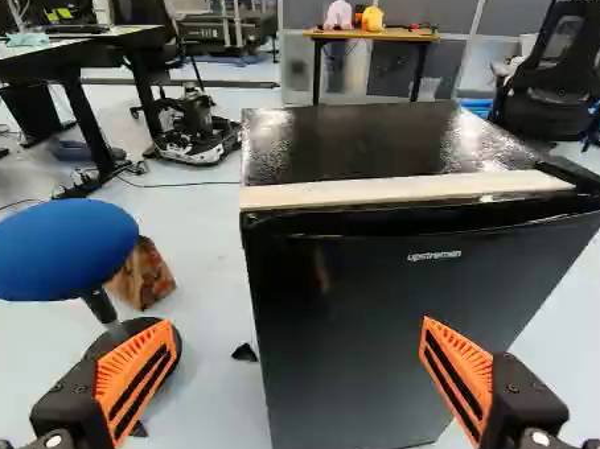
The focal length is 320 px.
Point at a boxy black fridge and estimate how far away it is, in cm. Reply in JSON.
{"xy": [368, 285], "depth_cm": 40.9}
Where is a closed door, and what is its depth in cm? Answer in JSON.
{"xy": [349, 365], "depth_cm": 53.3}
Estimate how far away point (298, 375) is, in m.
0.537
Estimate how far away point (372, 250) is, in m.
0.371
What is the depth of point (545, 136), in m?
1.687
